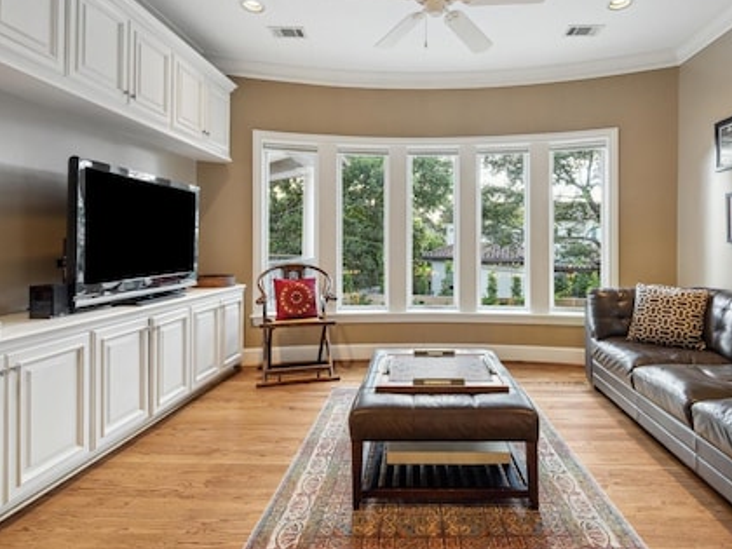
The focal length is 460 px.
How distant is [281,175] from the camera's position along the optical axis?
4.75m

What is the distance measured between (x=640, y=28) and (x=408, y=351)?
3.23 metres

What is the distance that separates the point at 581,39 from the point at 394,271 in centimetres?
274

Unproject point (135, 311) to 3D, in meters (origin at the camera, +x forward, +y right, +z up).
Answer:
(2.91, -1.35, -0.21)

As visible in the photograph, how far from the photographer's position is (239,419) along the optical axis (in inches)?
134

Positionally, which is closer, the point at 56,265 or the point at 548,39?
the point at 56,265

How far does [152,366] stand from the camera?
10.3 feet

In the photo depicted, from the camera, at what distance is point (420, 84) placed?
15.0 ft

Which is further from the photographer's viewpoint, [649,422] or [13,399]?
[649,422]

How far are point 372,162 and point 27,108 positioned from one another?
113 inches

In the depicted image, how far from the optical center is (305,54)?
423 cm

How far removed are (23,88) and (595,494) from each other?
3.50m

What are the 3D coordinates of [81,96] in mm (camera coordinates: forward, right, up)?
(2617, -1515, 968)

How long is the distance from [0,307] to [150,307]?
0.71 meters

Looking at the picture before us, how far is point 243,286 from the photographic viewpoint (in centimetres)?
437

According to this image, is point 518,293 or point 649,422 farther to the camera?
point 518,293

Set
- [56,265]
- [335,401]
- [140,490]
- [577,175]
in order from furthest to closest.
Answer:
[577,175] > [335,401] > [56,265] > [140,490]

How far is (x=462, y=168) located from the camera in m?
4.63

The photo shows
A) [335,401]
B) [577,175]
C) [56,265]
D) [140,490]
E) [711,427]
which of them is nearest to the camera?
[711,427]

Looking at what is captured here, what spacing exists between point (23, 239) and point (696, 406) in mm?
3651

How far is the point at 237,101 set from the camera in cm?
456

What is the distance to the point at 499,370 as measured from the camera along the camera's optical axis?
2.59 metres

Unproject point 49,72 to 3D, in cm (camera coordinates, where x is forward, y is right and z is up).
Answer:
(241, -154, 101)
